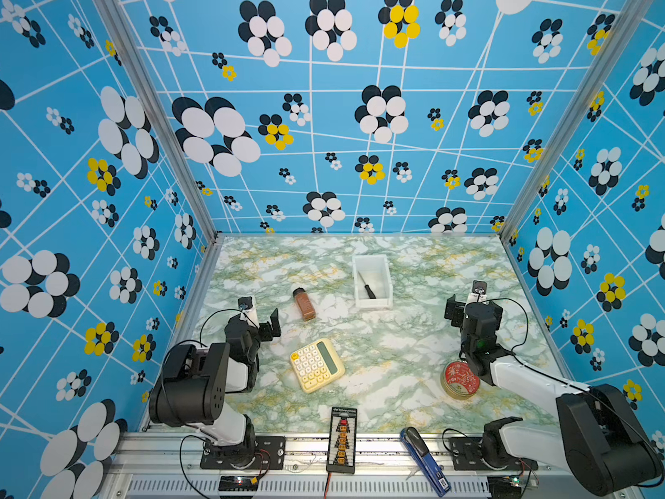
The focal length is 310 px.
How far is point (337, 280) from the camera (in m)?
1.09
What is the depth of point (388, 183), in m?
1.10
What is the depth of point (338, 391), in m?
0.85
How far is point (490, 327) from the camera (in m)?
0.67
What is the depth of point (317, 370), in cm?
86.3
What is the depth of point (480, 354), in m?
0.68
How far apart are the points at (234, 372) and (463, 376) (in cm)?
59.7
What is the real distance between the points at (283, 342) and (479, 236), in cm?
85.1
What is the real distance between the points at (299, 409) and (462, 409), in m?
0.44
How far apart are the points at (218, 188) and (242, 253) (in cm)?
25.1
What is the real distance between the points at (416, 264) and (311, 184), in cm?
48.1
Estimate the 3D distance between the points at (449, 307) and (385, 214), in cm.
49.4
